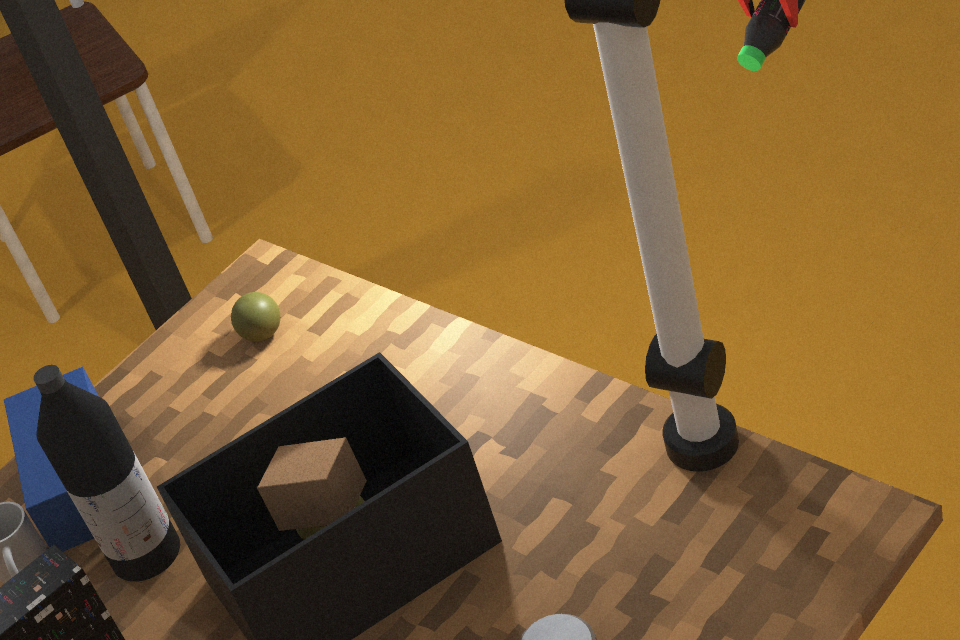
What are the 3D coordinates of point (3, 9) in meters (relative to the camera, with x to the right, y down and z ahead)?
(-0.828, -0.540, 2.966)

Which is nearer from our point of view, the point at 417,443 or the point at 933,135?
the point at 417,443

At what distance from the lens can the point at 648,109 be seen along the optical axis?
166.7 centimetres

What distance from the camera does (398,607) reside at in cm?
193.0

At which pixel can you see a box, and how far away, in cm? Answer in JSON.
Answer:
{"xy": [311, 483], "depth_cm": 187.6}

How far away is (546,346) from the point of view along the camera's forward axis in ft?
10.925

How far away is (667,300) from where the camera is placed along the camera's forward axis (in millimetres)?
1824

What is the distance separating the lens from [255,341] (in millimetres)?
2321

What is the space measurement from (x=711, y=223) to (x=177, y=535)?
1.699m

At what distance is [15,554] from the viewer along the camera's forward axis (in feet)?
6.783

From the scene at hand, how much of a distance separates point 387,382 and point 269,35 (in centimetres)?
259.2

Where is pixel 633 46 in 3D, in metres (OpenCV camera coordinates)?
(0.146, -0.259, 1.619)

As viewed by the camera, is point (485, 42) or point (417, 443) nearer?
point (417, 443)

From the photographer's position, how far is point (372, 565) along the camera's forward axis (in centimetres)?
187.4

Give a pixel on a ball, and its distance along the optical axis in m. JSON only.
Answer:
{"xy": [255, 316], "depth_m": 2.287}

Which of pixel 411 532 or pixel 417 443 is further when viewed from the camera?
pixel 417 443

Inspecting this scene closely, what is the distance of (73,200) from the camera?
408.7cm

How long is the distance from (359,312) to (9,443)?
142.7 centimetres

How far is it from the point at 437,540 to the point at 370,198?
1.987 m
